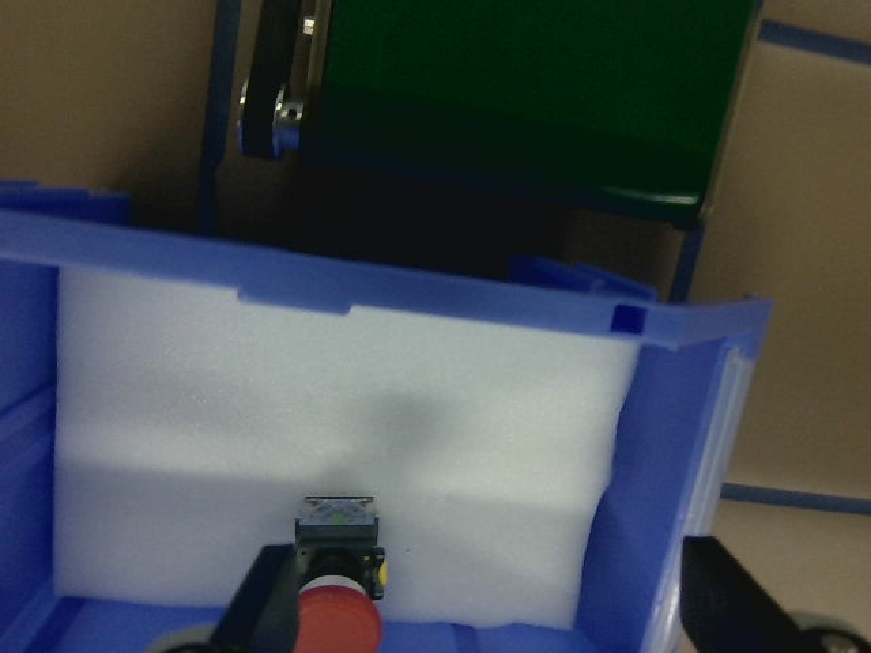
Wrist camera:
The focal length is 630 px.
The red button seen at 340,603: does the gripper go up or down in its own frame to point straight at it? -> In the gripper frame, the vertical direction toward the red button seen at 340,603 is down.
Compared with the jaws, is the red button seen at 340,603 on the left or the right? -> To center on the red button seen at 340,603, the arm must translate left.
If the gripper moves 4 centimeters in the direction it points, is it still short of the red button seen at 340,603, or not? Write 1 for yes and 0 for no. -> 1
